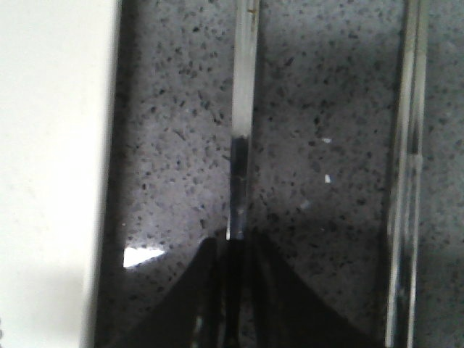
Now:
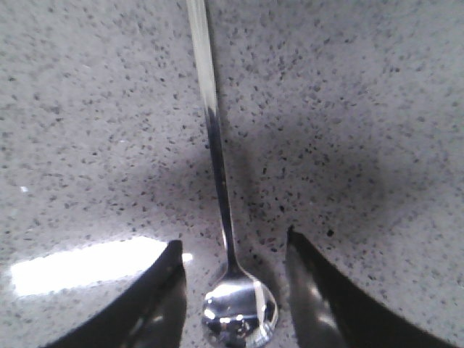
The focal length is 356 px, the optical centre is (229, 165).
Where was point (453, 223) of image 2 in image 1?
out of view
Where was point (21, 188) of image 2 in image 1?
[327, 177]
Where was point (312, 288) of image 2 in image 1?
on the gripper
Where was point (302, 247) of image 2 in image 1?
on the gripper
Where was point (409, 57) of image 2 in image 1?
out of view
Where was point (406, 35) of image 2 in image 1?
out of view
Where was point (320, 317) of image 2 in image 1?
on the gripper
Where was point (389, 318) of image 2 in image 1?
on the gripper
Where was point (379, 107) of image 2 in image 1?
out of view
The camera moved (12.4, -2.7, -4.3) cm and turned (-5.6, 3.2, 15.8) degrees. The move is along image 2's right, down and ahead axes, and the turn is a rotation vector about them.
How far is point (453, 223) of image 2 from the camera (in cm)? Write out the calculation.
Match in image 1: out of view, so can't triangulate
Depth by eye: about 18.2 cm
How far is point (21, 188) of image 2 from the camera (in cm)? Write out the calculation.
Match in image 1: (327, 177)
Lens distortion: small
Without the rotation = (327, 177) rotated by (5.6, -3.2, -15.8) degrees = (301, 118)
Shift in x = 301 - 21 = 280 px
Pixels from centre = 301 - 229 = 72 px
Depth = (focal length * move right - pixels from centre * move ahead) / shift = (356 * 12.4 - 72 * (-4.3)) / 280 = (4414.4 - (-309.6)) / 280 = 4724 / 280 = 16.9 cm
